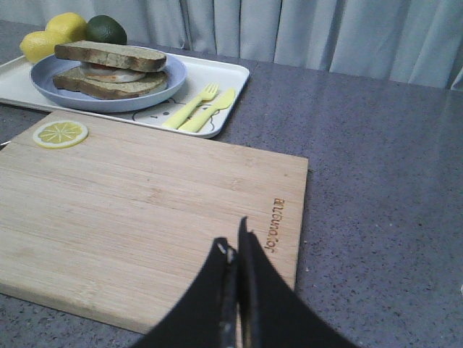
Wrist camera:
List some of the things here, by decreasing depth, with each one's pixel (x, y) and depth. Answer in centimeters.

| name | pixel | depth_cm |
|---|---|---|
| yellow lemon | [72, 25] | 64.0 |
| yellow lemon | [36, 46] | 58.3 |
| yellow plastic fork | [210, 91] | 56.8 |
| white tray | [17, 88] | 53.9 |
| blue plate | [42, 73] | 53.8 |
| sandwich | [105, 71] | 52.4 |
| yellow plastic knife | [194, 125] | 47.7 |
| lemon slice | [65, 133] | 41.6 |
| wooden cutting board | [113, 227] | 30.9 |

